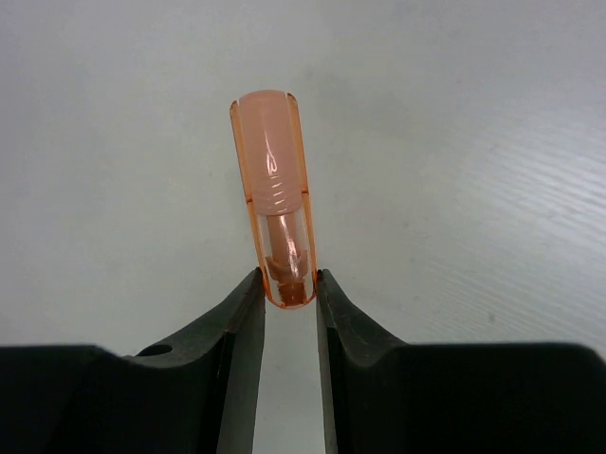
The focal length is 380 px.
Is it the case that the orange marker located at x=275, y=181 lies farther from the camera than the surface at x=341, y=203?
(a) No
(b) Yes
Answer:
a
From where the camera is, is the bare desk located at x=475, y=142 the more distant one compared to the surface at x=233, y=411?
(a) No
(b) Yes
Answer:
b
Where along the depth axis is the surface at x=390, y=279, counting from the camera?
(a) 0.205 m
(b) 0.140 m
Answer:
a
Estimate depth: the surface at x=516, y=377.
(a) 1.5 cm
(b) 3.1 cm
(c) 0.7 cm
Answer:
b
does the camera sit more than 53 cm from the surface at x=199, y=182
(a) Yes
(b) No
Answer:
b
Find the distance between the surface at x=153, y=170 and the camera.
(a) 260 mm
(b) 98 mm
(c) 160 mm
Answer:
a
